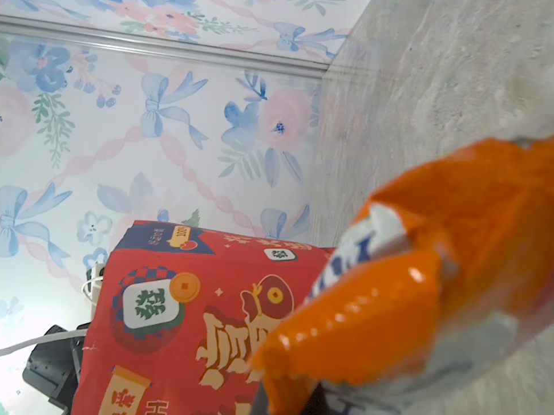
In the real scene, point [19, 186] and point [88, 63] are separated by 29.7cm, point to point.
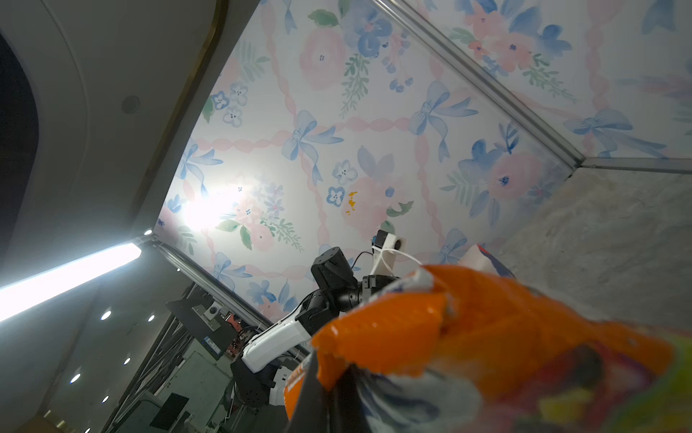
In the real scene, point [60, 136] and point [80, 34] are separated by 61.6cm, point to point.
